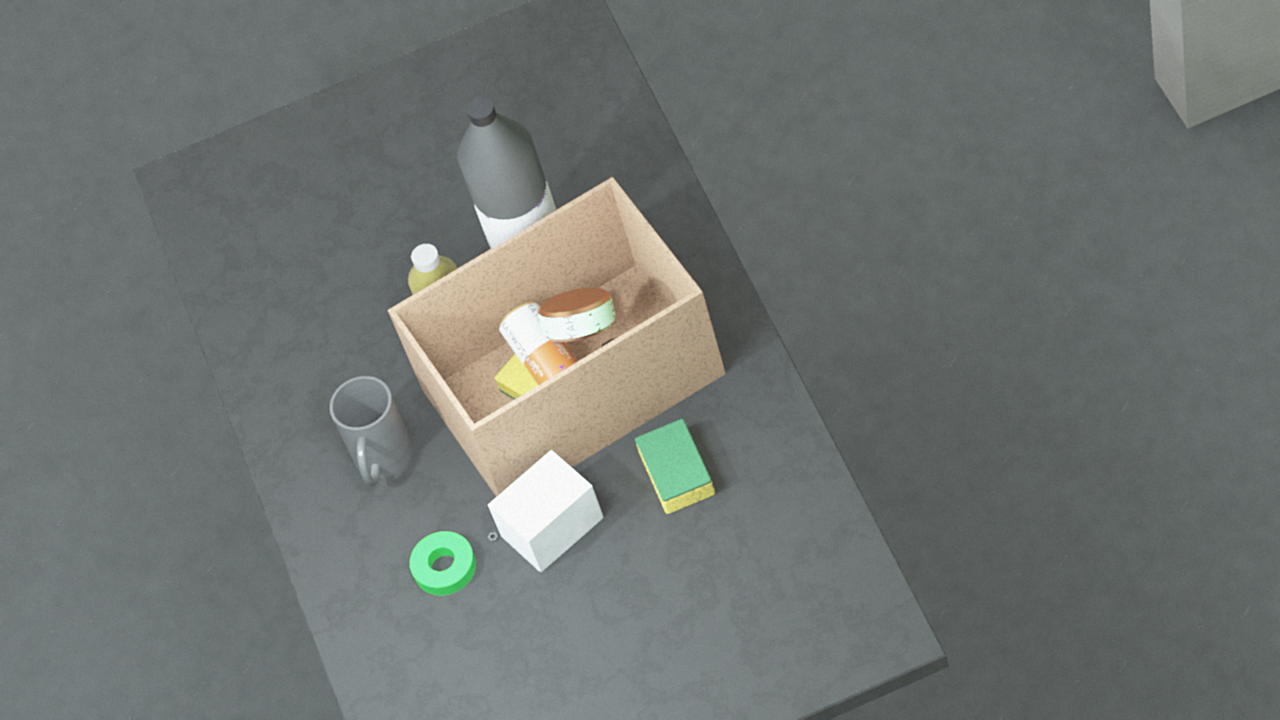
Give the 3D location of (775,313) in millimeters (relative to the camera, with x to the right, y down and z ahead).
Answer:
(193, -66, 4531)

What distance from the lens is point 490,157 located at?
358.1cm

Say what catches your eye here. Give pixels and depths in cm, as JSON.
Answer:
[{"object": "box", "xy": [546, 511], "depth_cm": 353.3}, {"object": "mug", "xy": [371, 428], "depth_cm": 359.8}]

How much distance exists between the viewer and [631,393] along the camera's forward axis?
3.604 metres

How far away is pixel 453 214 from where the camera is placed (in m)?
3.873

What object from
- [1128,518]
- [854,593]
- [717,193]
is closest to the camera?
[854,593]

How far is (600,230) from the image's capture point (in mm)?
3695

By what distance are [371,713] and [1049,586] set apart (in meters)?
1.098

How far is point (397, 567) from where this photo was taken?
3613 millimetres

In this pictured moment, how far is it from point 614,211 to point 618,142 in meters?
0.225

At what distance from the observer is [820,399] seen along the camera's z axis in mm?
4440

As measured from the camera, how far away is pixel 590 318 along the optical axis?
3.571 meters

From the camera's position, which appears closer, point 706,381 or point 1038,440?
point 706,381

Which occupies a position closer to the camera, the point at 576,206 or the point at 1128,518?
the point at 576,206

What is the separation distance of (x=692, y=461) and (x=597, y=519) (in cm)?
12.6

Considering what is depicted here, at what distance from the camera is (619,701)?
3.471 metres

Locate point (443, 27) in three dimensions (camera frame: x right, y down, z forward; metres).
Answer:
(-0.305, -0.515, 4.930)

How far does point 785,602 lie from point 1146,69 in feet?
4.794
